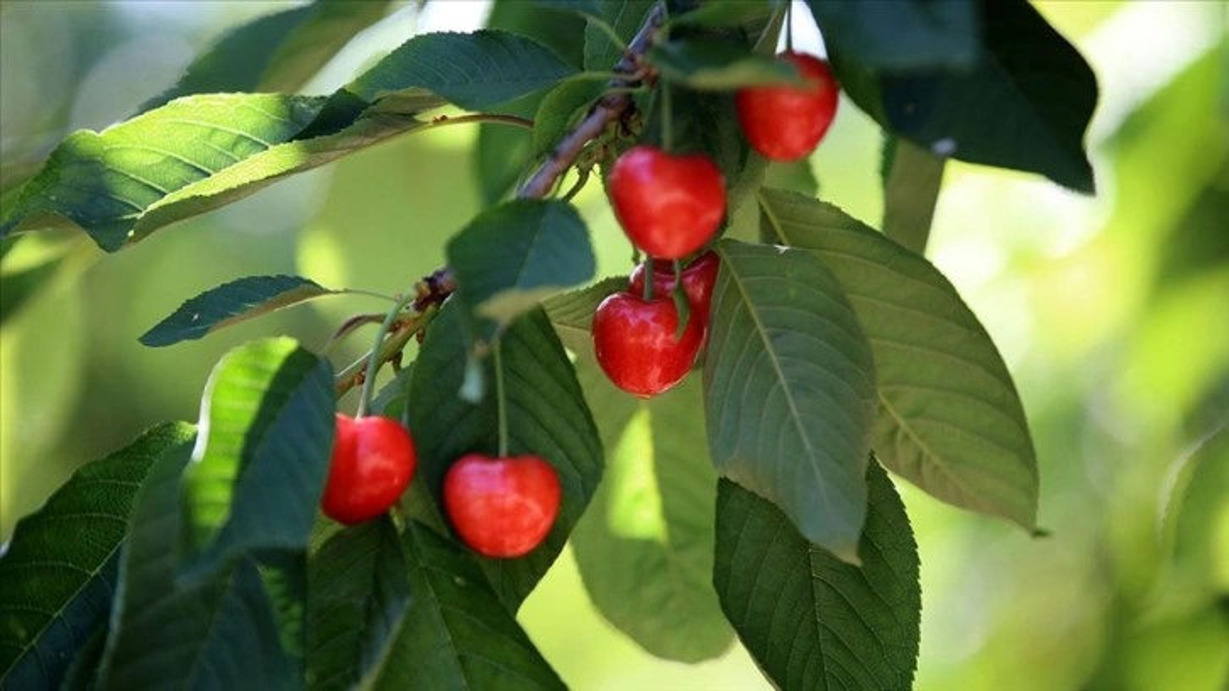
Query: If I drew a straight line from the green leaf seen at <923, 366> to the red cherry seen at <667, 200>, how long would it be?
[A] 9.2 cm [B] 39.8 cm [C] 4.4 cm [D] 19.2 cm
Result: [A] 9.2 cm
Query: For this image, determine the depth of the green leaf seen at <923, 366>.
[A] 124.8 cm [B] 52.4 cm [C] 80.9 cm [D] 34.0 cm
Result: [B] 52.4 cm
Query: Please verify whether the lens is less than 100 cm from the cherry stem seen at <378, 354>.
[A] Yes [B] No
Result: [A] Yes
